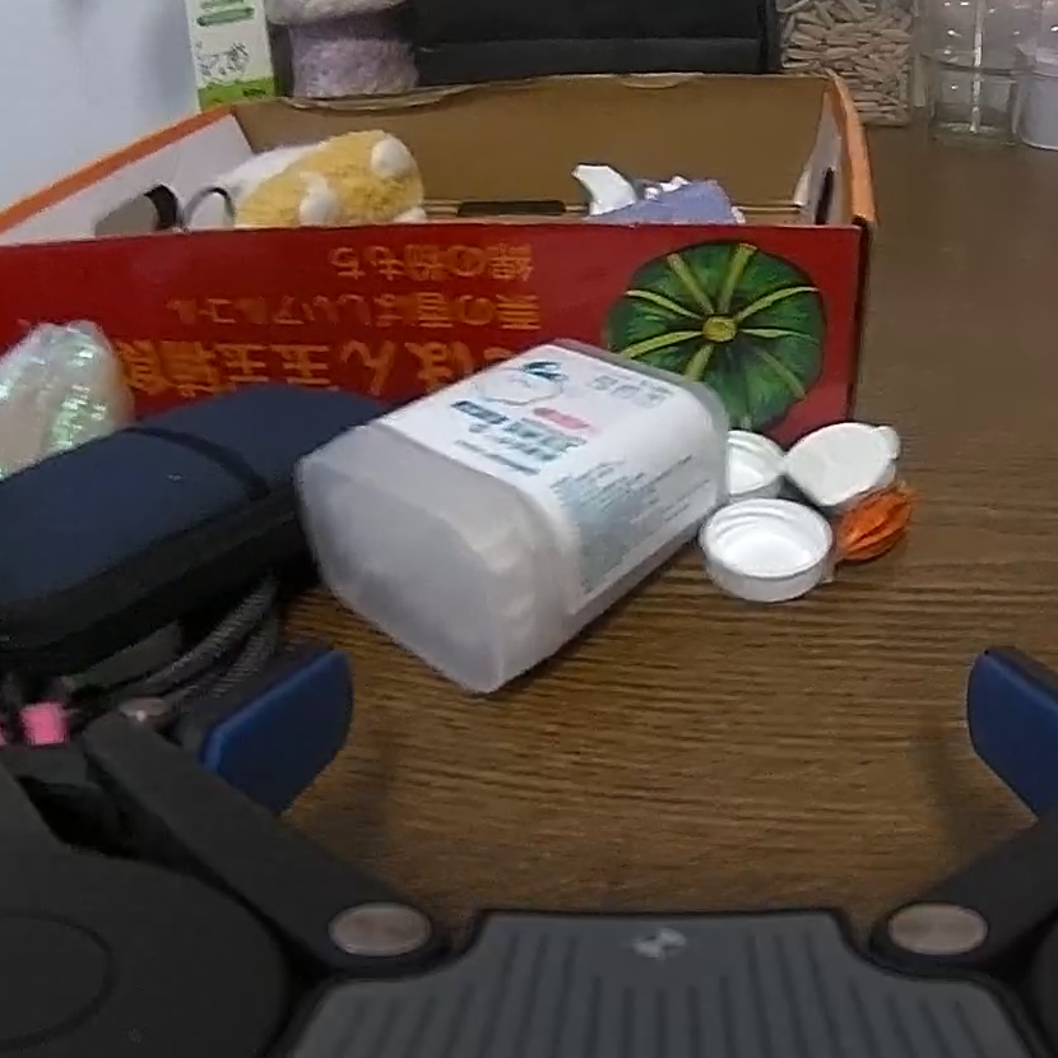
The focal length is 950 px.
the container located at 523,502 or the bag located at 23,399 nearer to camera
That would be the container.
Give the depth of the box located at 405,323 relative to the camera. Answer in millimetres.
It's 263 millimetres away.
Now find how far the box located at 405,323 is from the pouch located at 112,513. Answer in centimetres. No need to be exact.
That's roughly 11 centimetres.
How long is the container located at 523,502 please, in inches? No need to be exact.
Around 4 inches, longest side.
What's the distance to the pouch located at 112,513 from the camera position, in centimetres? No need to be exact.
The pouch located at 112,513 sits about 18 centimetres away.
